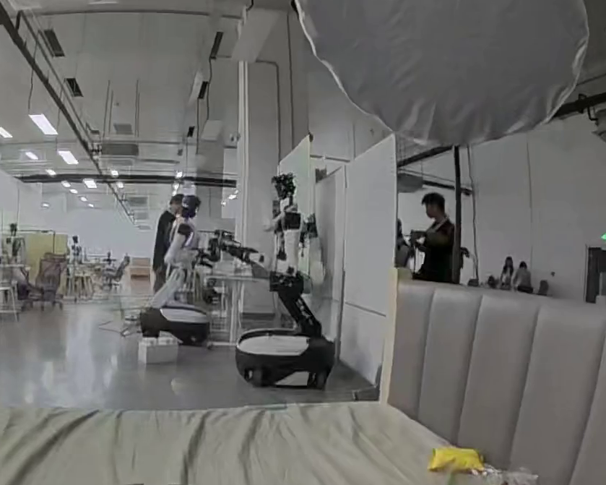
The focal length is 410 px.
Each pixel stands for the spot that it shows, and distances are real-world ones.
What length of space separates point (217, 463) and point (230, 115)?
7.14 metres

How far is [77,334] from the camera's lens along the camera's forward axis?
4.02 m

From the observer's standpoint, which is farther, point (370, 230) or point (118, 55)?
point (118, 55)

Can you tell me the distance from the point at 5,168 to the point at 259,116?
191.43 inches

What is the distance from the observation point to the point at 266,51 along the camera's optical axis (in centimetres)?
641.6

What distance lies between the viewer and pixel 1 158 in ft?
20.45

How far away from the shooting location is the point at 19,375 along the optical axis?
244.1cm

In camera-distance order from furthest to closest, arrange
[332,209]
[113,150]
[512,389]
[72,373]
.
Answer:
1. [113,150]
2. [332,209]
3. [72,373]
4. [512,389]

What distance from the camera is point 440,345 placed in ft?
3.16

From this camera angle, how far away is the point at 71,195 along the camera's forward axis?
6.49m

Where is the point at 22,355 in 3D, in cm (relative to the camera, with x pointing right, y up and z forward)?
(-248.0, -97.9, 296.0)

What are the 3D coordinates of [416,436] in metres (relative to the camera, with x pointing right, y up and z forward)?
(0.297, -0.435, 0.906)

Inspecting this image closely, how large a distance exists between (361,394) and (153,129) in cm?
669.2

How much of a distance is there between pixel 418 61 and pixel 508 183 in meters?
7.51

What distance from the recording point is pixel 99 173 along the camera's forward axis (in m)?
6.67

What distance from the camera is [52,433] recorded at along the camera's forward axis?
0.66m

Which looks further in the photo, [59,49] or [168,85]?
[168,85]

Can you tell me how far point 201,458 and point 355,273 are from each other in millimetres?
2801

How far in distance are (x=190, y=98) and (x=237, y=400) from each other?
6.39 metres

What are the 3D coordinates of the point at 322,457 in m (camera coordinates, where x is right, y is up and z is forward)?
(0.062, -0.420, 0.757)

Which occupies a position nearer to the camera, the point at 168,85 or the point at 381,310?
the point at 381,310

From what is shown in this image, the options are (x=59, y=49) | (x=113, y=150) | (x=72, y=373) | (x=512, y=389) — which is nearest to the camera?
(x=512, y=389)

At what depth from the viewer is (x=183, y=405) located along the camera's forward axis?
7.572 ft
